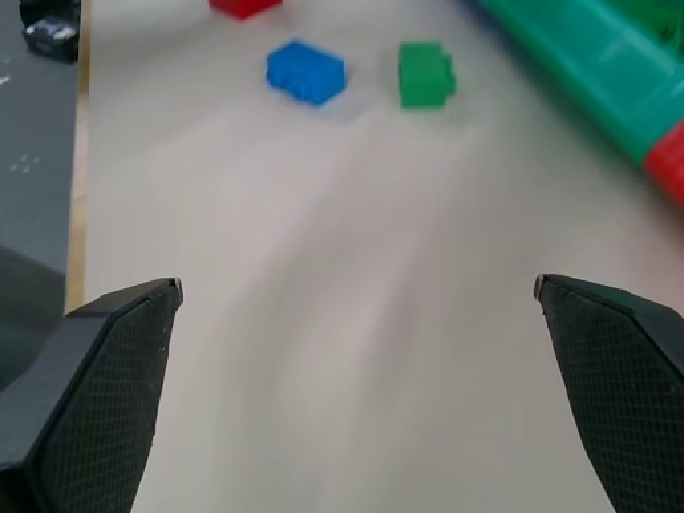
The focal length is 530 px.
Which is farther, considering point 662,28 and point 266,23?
point 266,23

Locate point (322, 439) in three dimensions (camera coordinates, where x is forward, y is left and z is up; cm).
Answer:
(14.3, 0.6, -5.0)

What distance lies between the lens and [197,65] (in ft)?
0.907

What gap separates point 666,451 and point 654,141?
0.140 meters

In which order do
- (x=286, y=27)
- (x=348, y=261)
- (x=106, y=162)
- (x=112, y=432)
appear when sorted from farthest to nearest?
(x=286, y=27)
(x=106, y=162)
(x=348, y=261)
(x=112, y=432)

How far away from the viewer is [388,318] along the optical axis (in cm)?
16.7

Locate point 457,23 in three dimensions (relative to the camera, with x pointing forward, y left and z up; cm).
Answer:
(28.3, -6.3, 12.7)

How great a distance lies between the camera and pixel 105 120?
0.248m

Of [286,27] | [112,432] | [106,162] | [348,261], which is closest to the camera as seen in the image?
[112,432]

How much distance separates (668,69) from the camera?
0.172 metres

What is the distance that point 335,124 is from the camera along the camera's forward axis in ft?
0.772

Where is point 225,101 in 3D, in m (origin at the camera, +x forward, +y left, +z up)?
(0.252, 0.057, 0.075)

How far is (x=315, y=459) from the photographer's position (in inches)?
5.51

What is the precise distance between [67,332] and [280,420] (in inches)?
3.42

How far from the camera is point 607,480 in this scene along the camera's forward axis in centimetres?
7.8

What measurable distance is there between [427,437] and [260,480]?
0.045 meters

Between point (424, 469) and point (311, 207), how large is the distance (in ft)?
0.343

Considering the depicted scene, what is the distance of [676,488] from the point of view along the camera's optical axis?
0.211 feet

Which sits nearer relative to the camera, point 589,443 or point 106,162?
point 589,443

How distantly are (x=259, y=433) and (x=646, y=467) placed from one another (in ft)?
0.332

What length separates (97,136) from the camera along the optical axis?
9.46 inches

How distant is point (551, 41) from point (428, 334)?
0.457 feet

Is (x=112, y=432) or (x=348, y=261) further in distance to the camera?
(x=348, y=261)
